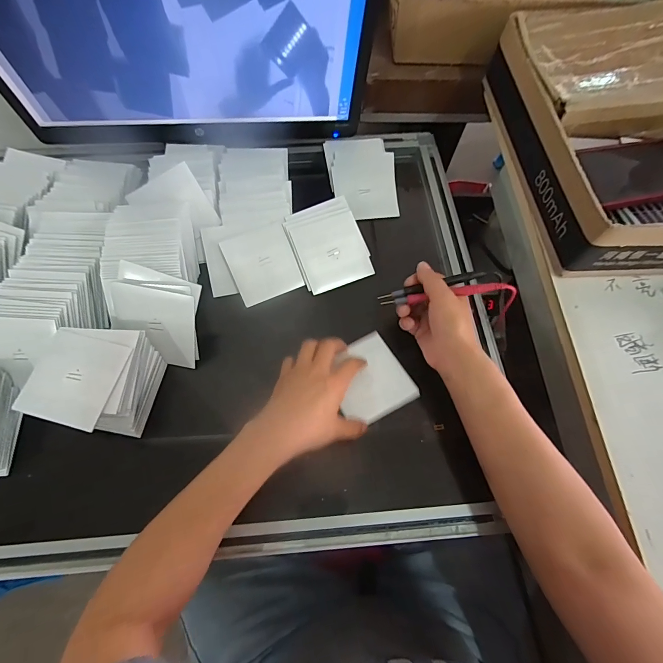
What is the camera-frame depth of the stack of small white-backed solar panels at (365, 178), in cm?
51.7
